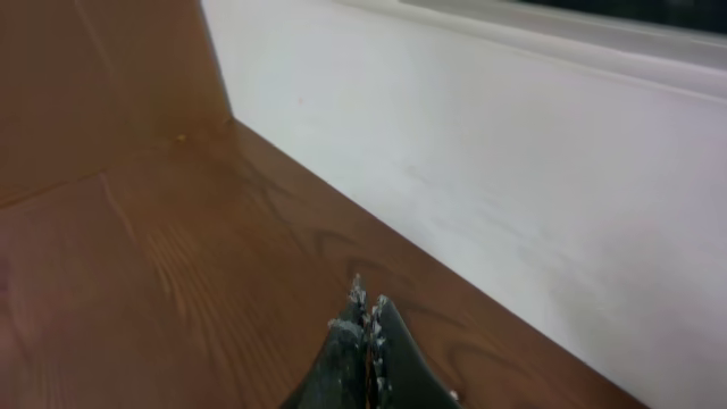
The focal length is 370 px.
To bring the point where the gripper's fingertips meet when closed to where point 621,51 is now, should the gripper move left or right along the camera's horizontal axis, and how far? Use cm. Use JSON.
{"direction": "right", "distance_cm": 20.9}

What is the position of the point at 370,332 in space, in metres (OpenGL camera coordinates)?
(0.002, -0.029, -0.082)

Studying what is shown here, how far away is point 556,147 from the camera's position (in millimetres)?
363

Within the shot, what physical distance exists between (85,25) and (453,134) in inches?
29.17

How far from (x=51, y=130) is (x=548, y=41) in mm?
909

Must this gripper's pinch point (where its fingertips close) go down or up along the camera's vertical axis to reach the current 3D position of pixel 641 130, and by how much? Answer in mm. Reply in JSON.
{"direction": "up", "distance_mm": 95}

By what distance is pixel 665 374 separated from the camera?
15.47 inches

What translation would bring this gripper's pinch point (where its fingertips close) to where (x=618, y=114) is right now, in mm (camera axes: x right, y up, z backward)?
(219, 110, -214)

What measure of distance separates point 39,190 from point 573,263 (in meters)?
1.011

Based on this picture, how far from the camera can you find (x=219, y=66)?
2.976 feet

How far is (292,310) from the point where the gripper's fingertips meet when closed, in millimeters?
480

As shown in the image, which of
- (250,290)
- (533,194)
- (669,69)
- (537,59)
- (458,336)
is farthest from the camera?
(250,290)

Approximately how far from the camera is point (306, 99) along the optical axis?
2.209 ft

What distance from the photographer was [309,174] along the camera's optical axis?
0.799 metres

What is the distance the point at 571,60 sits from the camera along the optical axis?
317 mm

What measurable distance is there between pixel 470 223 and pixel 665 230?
0.711ft

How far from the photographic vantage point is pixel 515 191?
1.398 ft

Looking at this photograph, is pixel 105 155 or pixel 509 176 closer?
pixel 509 176

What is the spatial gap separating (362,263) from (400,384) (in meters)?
0.553

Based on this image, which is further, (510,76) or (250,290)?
(250,290)

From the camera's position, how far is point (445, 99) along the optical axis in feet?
1.431

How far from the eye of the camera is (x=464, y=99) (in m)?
0.418

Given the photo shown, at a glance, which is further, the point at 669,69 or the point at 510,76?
the point at 510,76

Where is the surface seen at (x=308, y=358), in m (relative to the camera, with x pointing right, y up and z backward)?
(-0.069, -0.209, -0.492)

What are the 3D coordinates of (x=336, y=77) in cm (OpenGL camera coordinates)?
(-3.6, 19.5, -57.5)

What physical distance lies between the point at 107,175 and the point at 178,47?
0.334m

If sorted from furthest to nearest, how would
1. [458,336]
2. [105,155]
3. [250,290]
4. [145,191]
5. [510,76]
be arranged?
[105,155]
[145,191]
[250,290]
[458,336]
[510,76]
